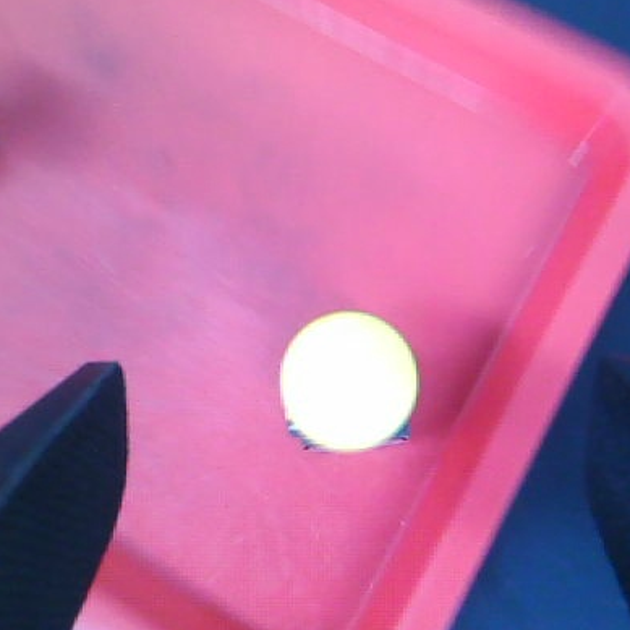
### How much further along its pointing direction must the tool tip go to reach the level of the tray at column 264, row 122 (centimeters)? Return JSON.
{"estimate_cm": 23.7}

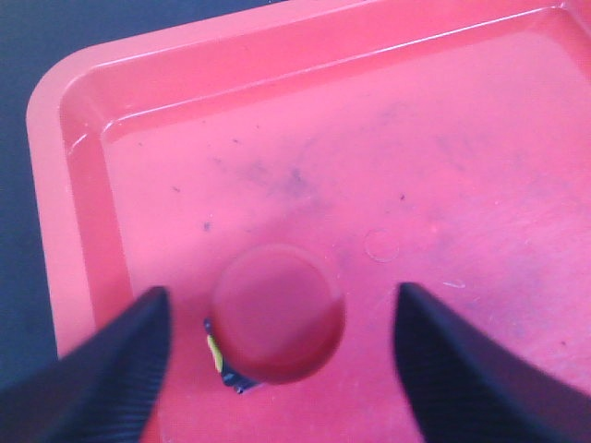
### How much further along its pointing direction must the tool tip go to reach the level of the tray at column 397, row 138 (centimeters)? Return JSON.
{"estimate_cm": 14.0}

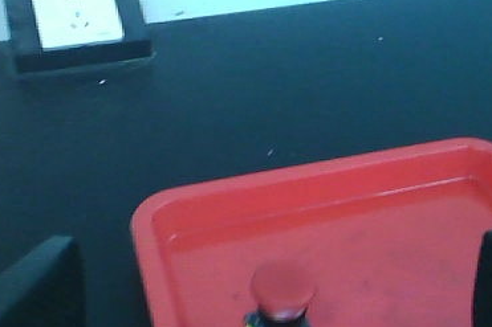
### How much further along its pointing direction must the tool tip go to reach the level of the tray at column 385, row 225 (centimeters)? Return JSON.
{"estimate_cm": 35.9}

